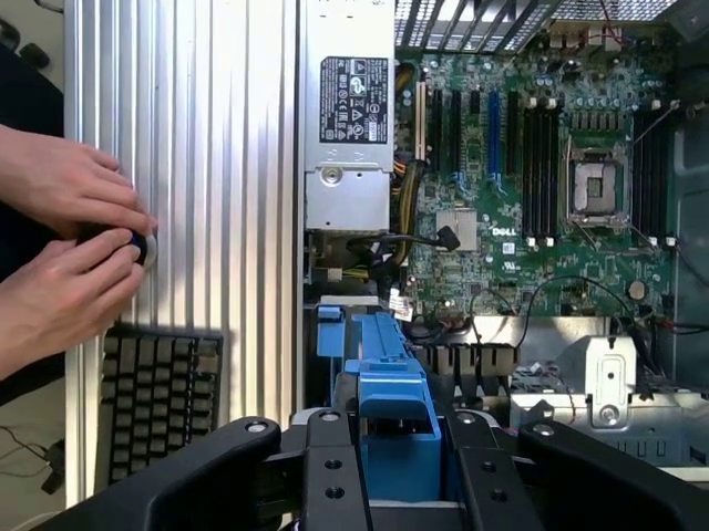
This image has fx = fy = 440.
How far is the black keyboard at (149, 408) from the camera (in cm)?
45.9
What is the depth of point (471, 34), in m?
0.435
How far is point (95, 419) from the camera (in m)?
0.489
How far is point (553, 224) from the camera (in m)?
0.477
